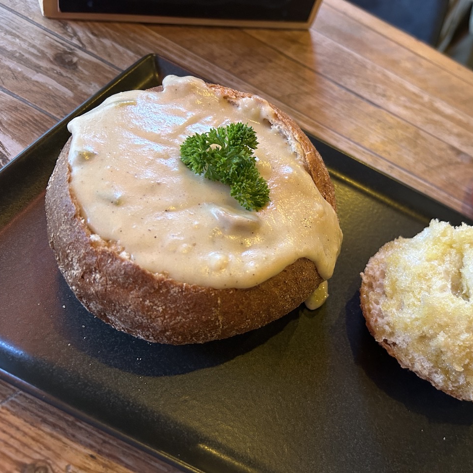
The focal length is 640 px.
the bread bowl at (161, 267) breadth: 14.7 centimeters
camera depth of the round sourdough loaf at (161, 291): 30.7 centimeters
the bread bowl at (161, 267) depth from viewpoint: 30.5 centimeters
